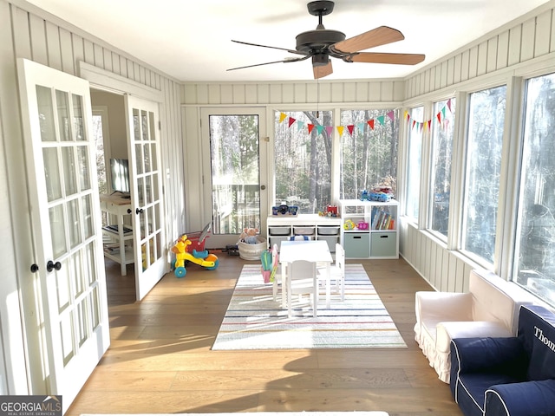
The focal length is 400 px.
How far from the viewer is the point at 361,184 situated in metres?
6.03

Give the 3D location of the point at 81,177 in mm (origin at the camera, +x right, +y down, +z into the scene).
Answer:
(-1380, -217, 2848)

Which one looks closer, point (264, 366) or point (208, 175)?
point (264, 366)

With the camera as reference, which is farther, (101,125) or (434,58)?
(101,125)

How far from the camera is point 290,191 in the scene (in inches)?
242

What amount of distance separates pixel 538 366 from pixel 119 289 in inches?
161

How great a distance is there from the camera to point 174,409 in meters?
2.55

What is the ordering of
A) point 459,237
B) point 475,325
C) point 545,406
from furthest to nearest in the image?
point 459,237 > point 475,325 > point 545,406

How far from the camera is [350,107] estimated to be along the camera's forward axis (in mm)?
5844

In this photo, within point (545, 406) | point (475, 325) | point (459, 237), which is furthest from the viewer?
point (459, 237)

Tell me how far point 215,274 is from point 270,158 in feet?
6.29

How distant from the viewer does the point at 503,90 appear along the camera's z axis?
3.28m

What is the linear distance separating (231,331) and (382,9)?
9.16ft

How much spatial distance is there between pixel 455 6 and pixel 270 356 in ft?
9.14

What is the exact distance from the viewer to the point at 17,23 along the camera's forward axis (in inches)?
91.7

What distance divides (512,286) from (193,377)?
2.40m

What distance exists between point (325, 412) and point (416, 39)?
3.00m

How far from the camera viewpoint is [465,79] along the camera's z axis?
3.79 metres

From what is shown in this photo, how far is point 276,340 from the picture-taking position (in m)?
3.41

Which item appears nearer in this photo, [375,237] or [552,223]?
[552,223]

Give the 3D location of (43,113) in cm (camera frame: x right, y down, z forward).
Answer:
(-140, -56, 242)

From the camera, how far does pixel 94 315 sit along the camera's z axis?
3.10m

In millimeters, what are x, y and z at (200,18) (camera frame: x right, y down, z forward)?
(-530, -1309, 2789)
